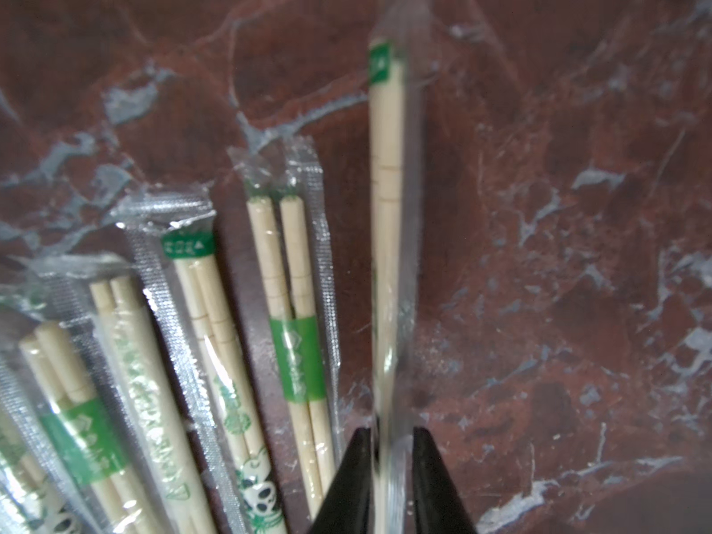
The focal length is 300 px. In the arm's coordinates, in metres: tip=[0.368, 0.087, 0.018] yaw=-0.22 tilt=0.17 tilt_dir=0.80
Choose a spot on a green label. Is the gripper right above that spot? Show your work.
Green label: pixel (83, 434)
Spot straight below the gripper: (389, 420)
Offset right in the picture ≈ -0.093 m
Offset up in the picture ≈ 0.004 m
Picture right, in the arm's axes = (cos(yaw), sin(yaw)) = (cos(-0.22), sin(-0.22)) = (0.976, -0.218)
Picture up, in the arm's axes = (-sin(yaw), cos(yaw)) = (0.218, 0.976)
Move = offset right × picture right + offset up × picture up = -0.093 × (0.976, -0.218) + 0.004 × (0.218, 0.976) = (-0.090, 0.024) m
New position = tip + move = (0.368, 0.087) + (-0.090, 0.024) = (0.278, 0.111) m
Distance to move = √((-0.090)² + 0.024²) = 0.093 m
Lined up (within 0.02 m)? 0.093 ≥ 0.02, so no
